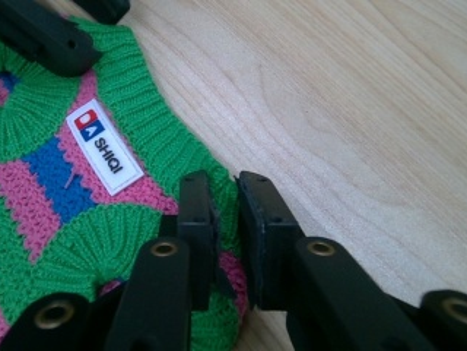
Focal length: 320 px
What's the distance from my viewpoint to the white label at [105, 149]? 3.9 in
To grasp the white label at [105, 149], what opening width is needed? 0.5 in
